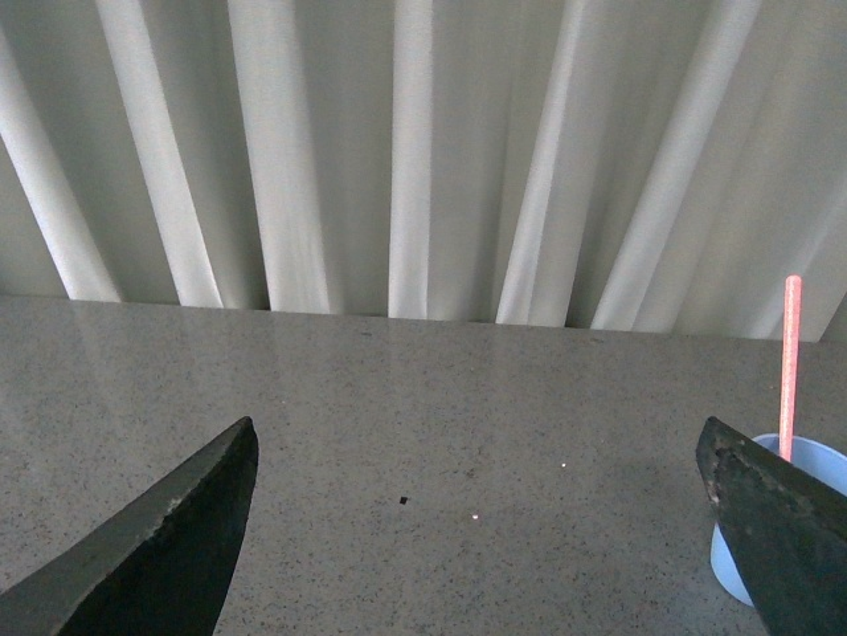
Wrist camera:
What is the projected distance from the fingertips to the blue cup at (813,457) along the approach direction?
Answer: 18 centimeters
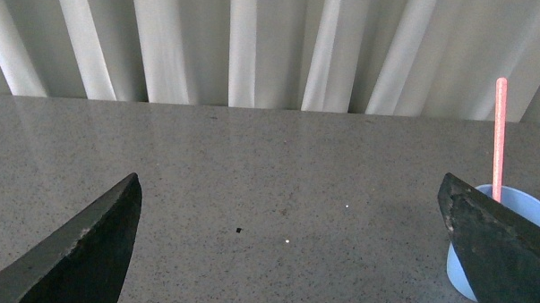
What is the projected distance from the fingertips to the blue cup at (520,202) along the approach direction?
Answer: 17 centimeters
